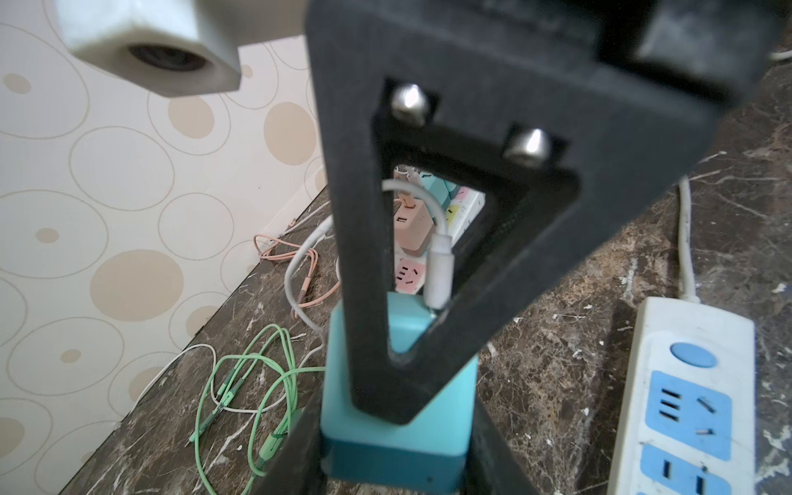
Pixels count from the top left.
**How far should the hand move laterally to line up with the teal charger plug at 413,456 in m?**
right by 0.006 m

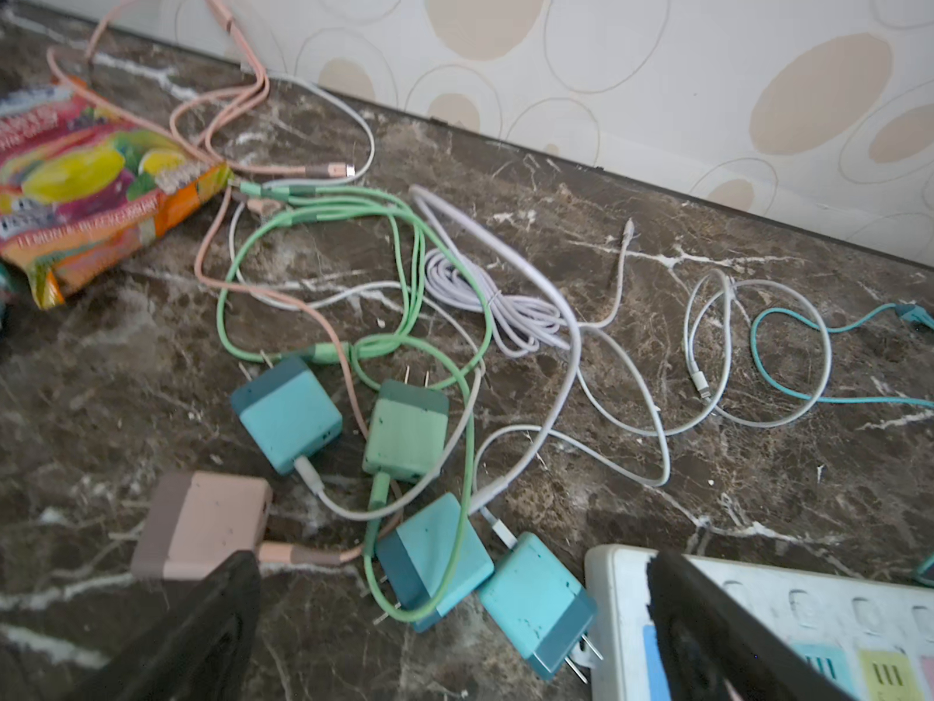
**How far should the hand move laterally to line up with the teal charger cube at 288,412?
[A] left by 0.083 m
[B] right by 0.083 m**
A

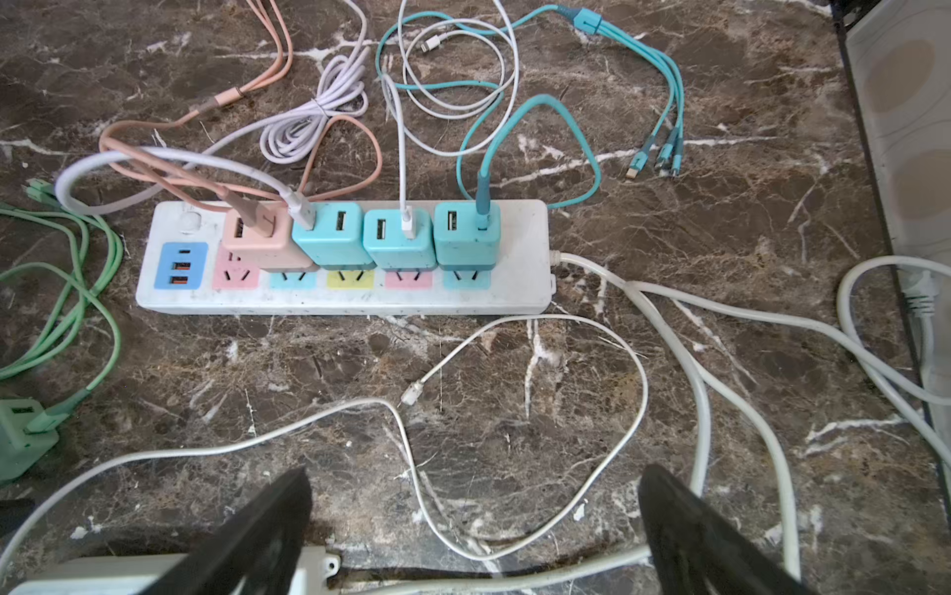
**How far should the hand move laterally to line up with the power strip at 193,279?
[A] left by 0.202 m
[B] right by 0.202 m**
A

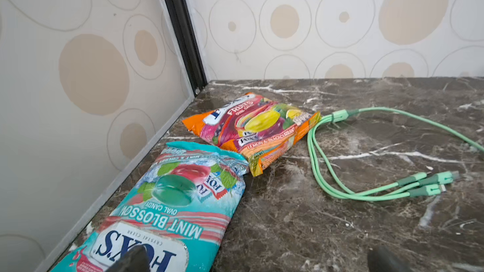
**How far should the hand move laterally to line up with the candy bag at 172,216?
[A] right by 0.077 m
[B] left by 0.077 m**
B

